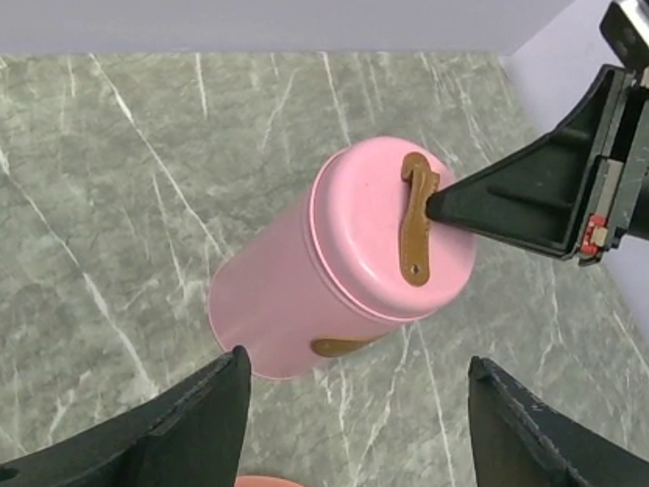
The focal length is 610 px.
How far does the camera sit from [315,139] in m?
0.588

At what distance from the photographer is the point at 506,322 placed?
0.631 metres

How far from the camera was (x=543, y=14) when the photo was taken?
2.677ft

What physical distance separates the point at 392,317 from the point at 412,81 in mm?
450

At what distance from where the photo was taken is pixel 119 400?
0.390 m

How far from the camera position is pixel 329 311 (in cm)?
34.4

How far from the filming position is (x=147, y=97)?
50.3 centimetres

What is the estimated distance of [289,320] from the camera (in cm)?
37.3

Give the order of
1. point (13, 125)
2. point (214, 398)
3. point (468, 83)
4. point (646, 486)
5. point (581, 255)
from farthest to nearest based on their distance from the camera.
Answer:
point (468, 83) > point (13, 125) > point (581, 255) > point (214, 398) > point (646, 486)

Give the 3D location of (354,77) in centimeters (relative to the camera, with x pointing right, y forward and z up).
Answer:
(3.3, 66.1, 17.4)

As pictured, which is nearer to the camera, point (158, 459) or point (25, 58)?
point (158, 459)

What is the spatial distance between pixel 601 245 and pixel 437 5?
0.460m

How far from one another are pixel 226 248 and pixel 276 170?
98 mm

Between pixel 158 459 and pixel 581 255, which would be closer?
pixel 158 459

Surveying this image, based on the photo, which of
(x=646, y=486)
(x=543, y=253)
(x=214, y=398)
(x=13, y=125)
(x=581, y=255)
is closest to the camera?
(x=646, y=486)

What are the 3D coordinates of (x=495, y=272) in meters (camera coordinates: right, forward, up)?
(0.187, 0.655, -0.031)

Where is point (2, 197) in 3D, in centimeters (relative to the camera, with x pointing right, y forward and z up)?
(-20.3, 40.8, 2.8)

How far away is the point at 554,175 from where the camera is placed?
1.055ft

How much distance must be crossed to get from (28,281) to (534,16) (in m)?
0.697

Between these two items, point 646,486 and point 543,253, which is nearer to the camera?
point 646,486

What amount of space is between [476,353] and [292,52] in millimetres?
347

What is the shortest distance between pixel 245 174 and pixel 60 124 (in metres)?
0.142

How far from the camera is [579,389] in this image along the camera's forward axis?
0.654m
